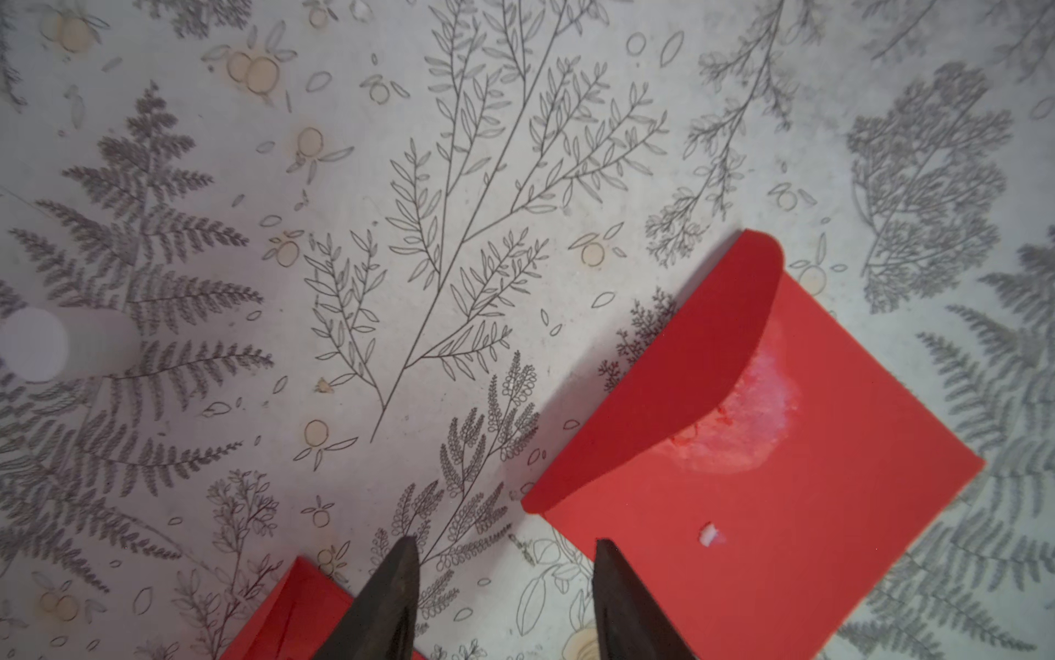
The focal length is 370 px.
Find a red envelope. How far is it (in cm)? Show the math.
Position in the image: (756, 432)
Edge pixels: (636, 363), (884, 573)
Span in the image = sqrt((884 - 636)**2 + (573 - 363)**2) = 325 px
Real span ~ 10.7 cm
Distance = focal length * real span / span in the image = 370 * 10.7 / 325 = 12.2 cm
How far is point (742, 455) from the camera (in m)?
0.117
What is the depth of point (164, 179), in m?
0.117
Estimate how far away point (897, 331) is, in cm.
11.9
